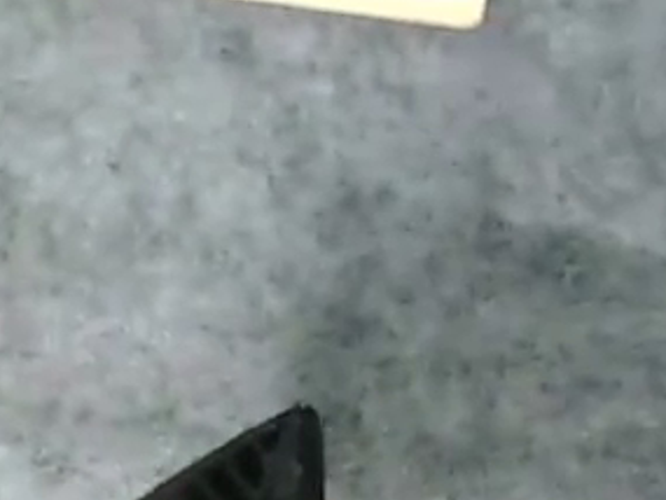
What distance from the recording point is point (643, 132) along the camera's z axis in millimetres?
116

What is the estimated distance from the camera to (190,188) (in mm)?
120

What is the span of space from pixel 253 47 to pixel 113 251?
0.028 meters

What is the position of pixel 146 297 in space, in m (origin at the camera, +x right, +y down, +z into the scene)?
(-0.021, 0.006, 0.123)

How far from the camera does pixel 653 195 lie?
0.118 meters

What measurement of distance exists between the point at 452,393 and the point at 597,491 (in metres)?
0.022

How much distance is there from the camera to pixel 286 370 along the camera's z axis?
123 millimetres

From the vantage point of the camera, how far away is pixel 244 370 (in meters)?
0.124

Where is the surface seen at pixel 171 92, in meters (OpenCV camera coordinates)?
(-0.018, -0.017, 0.118)

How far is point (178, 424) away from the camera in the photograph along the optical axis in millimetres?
125

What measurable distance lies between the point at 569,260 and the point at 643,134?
0.65 inches

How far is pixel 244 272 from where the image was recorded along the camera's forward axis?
122 millimetres

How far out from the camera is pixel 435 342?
4.80 inches

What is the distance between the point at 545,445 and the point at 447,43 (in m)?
0.048

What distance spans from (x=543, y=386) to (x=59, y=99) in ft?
0.209

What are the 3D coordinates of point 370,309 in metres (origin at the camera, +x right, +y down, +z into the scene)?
(0.004, 0.007, 0.122)

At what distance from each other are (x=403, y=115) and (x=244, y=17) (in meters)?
0.020

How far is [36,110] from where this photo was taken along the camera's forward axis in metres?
0.119
